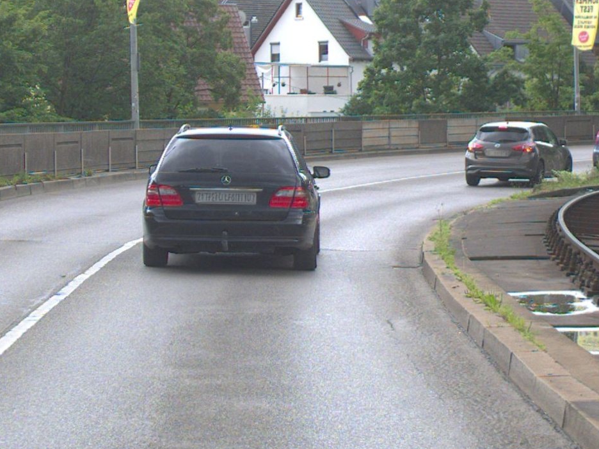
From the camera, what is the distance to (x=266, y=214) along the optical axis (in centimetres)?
2122

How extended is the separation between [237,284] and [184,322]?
3810 millimetres

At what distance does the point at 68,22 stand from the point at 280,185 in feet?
124

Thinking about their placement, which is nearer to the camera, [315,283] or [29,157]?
[315,283]

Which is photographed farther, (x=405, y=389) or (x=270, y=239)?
(x=270, y=239)

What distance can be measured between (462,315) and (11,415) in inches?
269

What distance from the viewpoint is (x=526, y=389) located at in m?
12.9

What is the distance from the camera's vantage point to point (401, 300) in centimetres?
1936

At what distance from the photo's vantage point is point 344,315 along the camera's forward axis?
58.3 feet

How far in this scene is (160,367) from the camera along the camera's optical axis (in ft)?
45.2

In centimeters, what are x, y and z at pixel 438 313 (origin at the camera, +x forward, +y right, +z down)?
(1795, 114, 72)

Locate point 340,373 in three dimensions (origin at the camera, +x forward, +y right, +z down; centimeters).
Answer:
(1364, 26, 91)

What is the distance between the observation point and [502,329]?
15.0m

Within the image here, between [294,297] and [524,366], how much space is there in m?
6.34

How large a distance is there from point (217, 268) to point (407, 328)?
684cm

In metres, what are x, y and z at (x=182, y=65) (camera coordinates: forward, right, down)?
(64.70, -3.44, -4.68)

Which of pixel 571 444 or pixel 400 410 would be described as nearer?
pixel 571 444

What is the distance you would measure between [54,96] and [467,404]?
44.9 m

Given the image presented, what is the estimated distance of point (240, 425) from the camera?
11270 mm

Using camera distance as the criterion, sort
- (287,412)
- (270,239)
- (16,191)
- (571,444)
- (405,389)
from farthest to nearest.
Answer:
(16,191)
(270,239)
(405,389)
(287,412)
(571,444)

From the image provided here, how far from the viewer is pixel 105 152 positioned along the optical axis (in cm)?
4589

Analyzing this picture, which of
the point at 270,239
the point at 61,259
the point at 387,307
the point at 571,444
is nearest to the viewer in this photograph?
the point at 571,444

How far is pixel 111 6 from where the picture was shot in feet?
203
